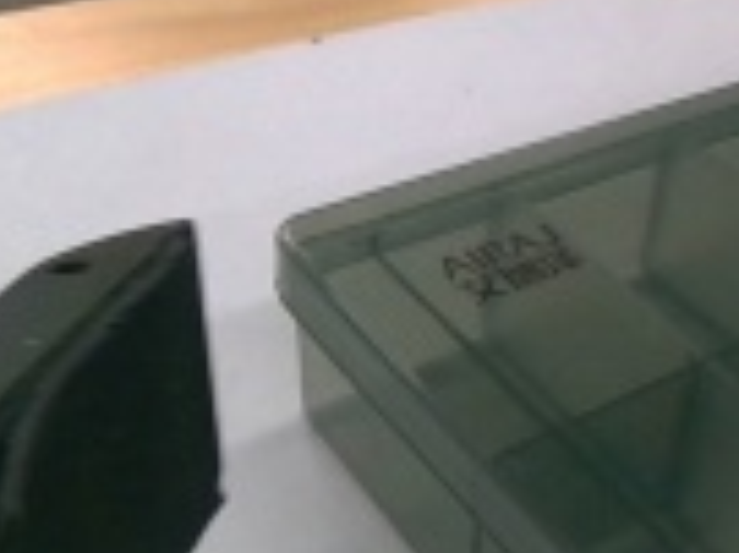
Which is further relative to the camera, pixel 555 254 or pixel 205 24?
pixel 205 24

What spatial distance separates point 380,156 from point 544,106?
6.0 cm

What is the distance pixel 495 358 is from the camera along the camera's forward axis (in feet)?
0.667

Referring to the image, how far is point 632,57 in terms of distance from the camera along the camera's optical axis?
0.393 metres

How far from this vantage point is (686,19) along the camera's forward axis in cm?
41.7

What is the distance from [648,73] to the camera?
0.384m

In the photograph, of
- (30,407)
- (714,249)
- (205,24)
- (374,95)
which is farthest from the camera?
(205,24)

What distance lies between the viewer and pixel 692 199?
24.8cm

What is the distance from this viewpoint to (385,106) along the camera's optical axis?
1.181ft

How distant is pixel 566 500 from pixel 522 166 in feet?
0.308

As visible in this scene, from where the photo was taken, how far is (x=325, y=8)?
46.3 centimetres

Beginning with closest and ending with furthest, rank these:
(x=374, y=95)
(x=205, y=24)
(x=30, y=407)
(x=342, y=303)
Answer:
1. (x=30, y=407)
2. (x=342, y=303)
3. (x=374, y=95)
4. (x=205, y=24)

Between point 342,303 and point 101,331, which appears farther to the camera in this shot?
point 342,303

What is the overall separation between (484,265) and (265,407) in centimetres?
6.0

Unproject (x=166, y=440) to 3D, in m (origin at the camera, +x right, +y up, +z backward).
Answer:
(-0.015, -0.013, -0.097)

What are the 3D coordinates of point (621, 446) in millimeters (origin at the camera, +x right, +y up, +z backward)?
(40, -27, -186)

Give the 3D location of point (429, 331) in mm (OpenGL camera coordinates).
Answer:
(11, -9, -208)

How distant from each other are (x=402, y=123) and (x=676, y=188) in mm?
119

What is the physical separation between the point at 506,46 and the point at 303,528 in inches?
8.37

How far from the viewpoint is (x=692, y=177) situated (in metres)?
0.254

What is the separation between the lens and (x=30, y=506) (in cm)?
7.6

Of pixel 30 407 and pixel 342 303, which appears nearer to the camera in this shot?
pixel 30 407

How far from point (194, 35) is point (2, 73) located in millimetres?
65
